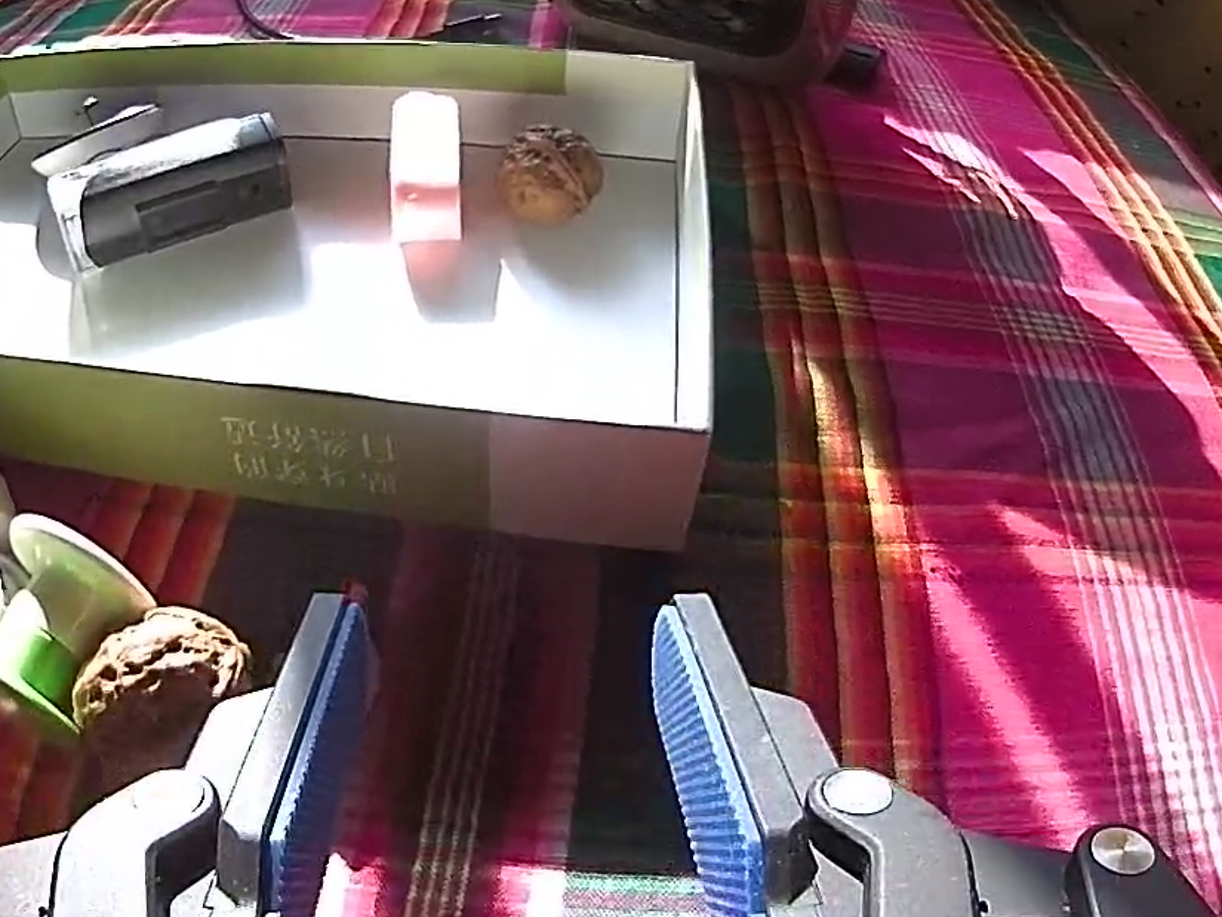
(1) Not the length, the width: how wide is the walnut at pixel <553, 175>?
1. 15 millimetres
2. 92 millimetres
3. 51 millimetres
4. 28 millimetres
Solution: 4
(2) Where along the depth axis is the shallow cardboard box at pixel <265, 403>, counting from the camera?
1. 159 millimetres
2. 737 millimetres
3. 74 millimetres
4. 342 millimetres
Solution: 1
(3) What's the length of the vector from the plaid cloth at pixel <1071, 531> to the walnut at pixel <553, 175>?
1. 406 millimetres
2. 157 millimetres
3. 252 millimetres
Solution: 2
